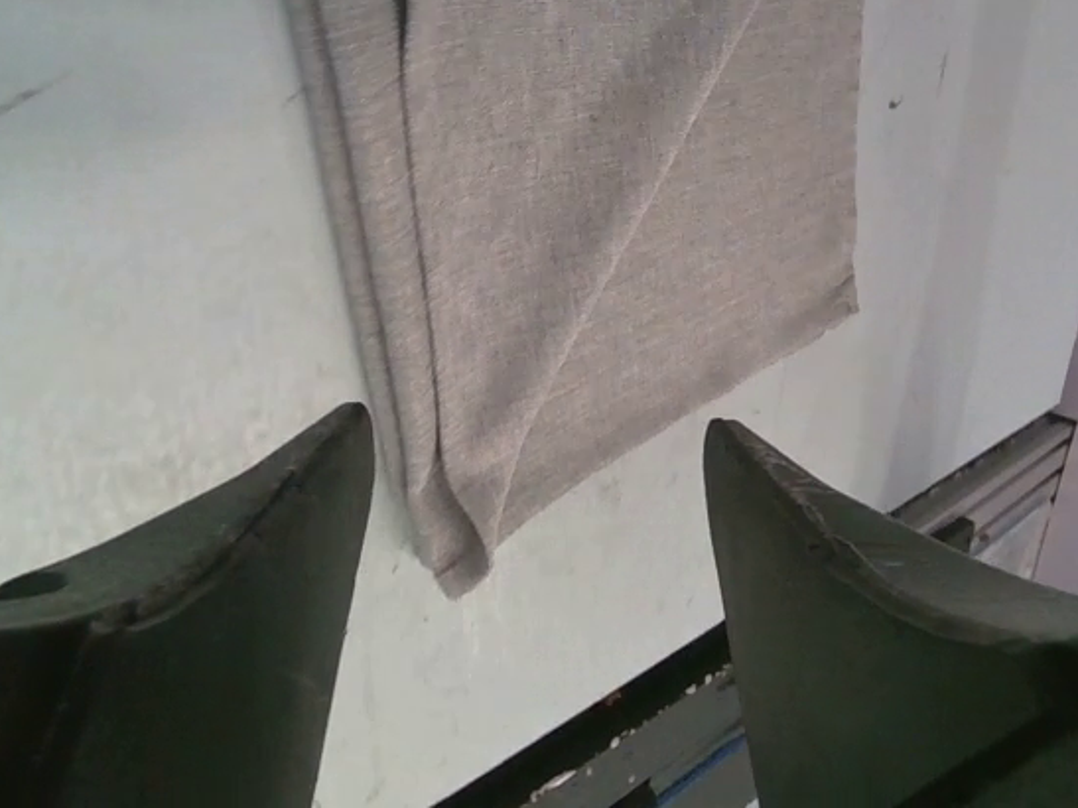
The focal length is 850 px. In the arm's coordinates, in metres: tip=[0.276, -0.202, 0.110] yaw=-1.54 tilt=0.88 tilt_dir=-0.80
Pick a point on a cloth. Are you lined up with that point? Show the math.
Cloth: at (580, 20)
Going straight down, the gripper lands at: (282, 313)
Offset right in the image ≈ 0.101 m
Offset up in the image ≈ 0.074 m
Image right, in the arm's axes = (cos(yaw), sin(yaw)) = (cos(-1.54), sin(-1.54)) = (0.031, -1.000)
Image up, in the arm's axes = (-sin(yaw), cos(yaw)) = (1.000, 0.031)
Move = offset right × image right + offset up × image up = 0.101 × (0.031, -1.000) + 0.074 × (1.000, 0.031) = (0.077, -0.099) m
New position = tip + move = (0.276, -0.202) + (0.077, -0.099) = (0.353, -0.301) m
Length of the move = √(0.077² + (-0.099)²) = 0.125 m
Lined up (within 0.02 m)? 0.125 ≥ 0.02, so no
